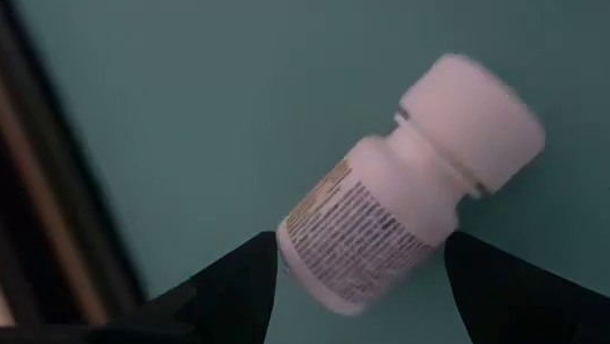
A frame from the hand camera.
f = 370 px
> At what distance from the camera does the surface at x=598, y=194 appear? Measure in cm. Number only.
9.5
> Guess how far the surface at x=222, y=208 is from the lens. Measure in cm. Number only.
13.6
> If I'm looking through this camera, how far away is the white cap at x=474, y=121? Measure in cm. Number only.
7.8
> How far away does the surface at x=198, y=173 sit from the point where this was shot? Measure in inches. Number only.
5.5
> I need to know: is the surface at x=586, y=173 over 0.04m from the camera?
yes
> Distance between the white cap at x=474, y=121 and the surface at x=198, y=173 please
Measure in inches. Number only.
3.9
